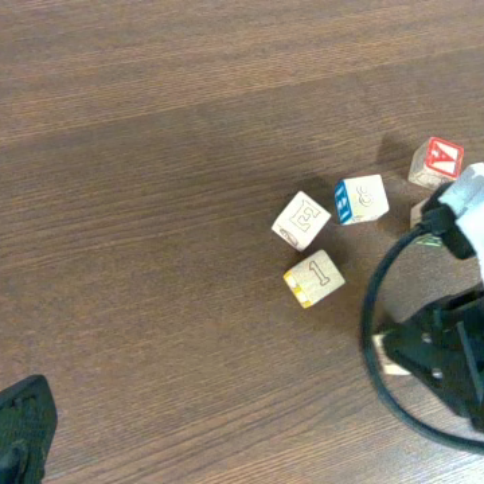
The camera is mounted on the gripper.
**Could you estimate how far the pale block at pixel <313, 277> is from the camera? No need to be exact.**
12 inches.

